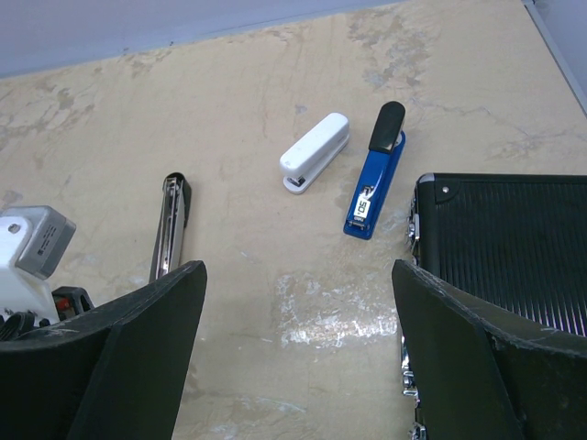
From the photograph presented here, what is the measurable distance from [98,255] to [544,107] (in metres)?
0.575

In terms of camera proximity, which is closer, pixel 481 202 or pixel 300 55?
pixel 481 202

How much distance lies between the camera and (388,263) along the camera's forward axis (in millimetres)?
384

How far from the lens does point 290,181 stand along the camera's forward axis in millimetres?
431

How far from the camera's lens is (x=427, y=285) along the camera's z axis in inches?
4.33

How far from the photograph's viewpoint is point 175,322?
114 mm

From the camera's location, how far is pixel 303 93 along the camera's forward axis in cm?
49.8

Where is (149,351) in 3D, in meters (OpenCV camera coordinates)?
(-0.040, 0.034, 0.096)

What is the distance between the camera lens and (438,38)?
507 mm

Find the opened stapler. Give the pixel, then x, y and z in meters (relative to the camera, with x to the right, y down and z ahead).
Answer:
[171, 223], at (-0.147, -0.003, 0.411)

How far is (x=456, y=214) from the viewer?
0.331 m

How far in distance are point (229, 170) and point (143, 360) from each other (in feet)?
1.275

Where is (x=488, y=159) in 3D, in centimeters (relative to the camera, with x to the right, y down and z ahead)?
(21.9, -7.7, 41.8)

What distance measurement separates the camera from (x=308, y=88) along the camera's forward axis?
50.1 cm

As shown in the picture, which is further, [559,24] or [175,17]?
[175,17]

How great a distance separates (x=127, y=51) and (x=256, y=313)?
0.494 meters

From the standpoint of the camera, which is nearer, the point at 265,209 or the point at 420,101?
the point at 265,209

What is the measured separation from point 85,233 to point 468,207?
444mm
